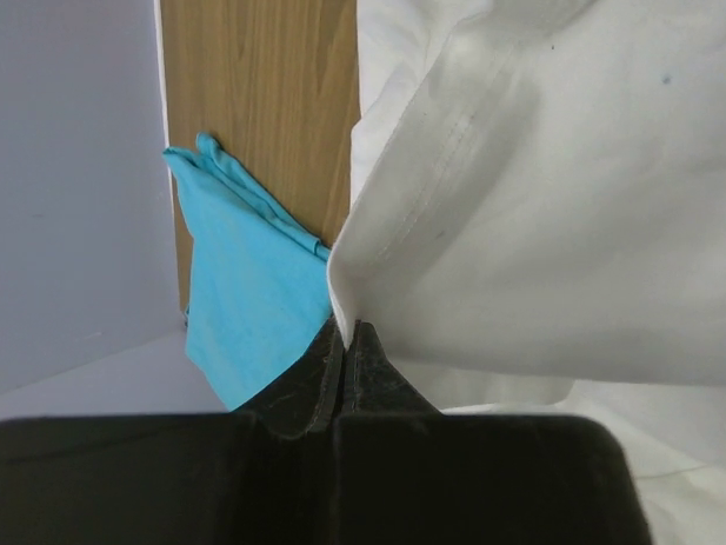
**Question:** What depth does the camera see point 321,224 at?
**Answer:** 308 millimeters

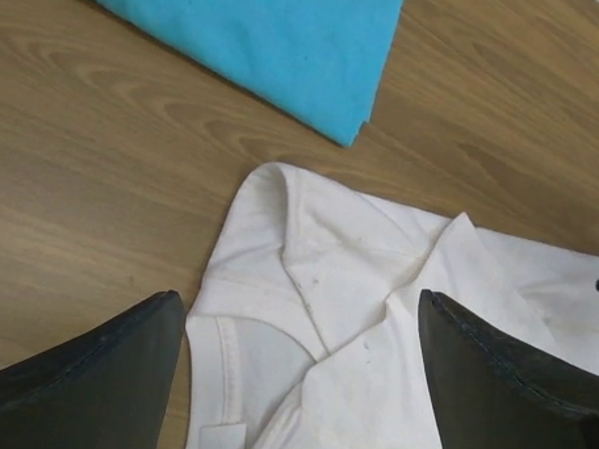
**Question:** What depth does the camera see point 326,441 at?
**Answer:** 315 millimeters

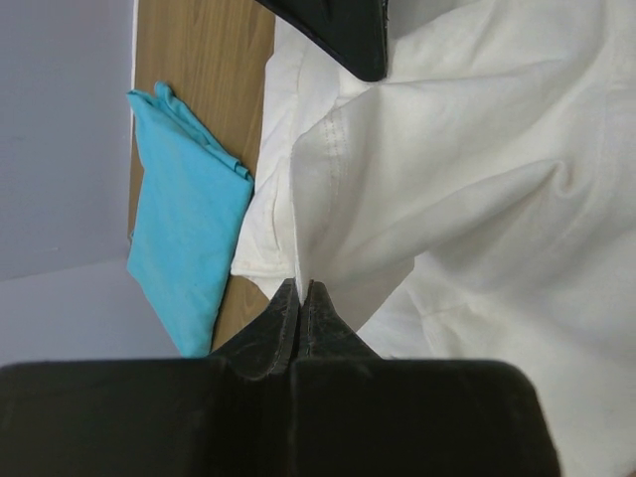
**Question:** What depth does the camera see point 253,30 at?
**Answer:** 299 millimeters

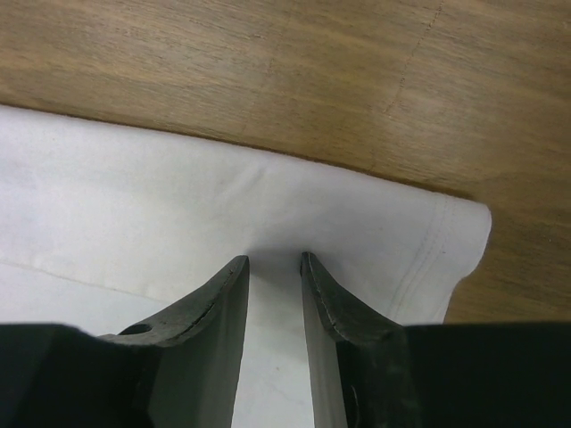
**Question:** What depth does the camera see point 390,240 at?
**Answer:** 141 millimeters

